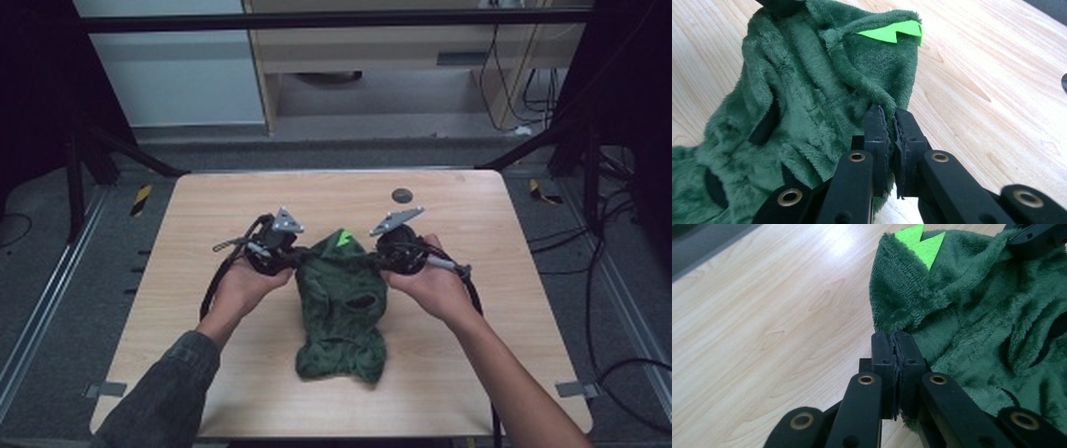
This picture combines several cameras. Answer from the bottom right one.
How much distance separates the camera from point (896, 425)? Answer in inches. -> About 7.2 in.
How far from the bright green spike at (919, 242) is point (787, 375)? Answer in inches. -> About 7.0 in.
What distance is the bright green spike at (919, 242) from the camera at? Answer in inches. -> About 4.6 in.
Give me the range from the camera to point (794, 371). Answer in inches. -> About 8.4 in.
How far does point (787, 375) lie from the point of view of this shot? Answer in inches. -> About 8.3 in.
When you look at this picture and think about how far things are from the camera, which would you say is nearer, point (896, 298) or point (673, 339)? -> Point (896, 298).
